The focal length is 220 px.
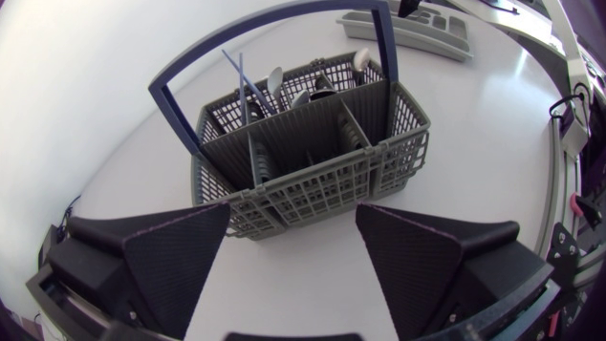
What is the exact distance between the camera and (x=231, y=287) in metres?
0.237

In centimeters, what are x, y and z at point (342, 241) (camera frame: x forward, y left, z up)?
(24.2, -4.7, -8.3)

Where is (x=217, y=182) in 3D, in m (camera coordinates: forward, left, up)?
(0.231, 0.096, -0.015)

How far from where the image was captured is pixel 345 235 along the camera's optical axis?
9.67 inches

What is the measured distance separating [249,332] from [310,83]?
325 mm

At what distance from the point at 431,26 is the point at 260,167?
21.52 inches

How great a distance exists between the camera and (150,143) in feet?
1.479

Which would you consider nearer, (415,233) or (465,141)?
(415,233)

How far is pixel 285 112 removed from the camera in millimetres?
204

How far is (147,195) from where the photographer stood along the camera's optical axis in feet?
1.165

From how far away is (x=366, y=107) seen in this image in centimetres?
22.4

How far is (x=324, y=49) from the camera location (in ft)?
1.587

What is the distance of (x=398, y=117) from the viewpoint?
8.71 inches

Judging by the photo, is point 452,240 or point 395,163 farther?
point 395,163

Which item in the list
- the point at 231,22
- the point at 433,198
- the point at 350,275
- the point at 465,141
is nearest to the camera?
the point at 231,22

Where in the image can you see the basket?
[312,161]

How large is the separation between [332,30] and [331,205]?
0.563 m

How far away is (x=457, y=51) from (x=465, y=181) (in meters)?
0.322
